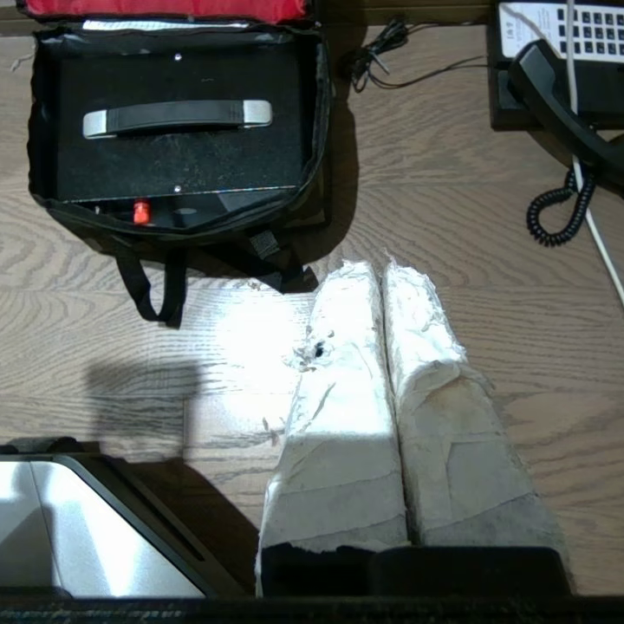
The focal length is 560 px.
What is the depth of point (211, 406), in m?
0.69
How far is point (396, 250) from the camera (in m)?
0.72
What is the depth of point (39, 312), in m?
0.71
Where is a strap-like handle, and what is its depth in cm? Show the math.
Location: (194, 113)
Endpoints: (83, 123), (271, 109)
Size in pixels = √((271 - 83)² + (123 - 109)²) = 189 px
Actual size ≈ 20.0 cm
Depth = focal length · actual size / size in pixels = 560 · 20.0 / 189 = 59.3 cm
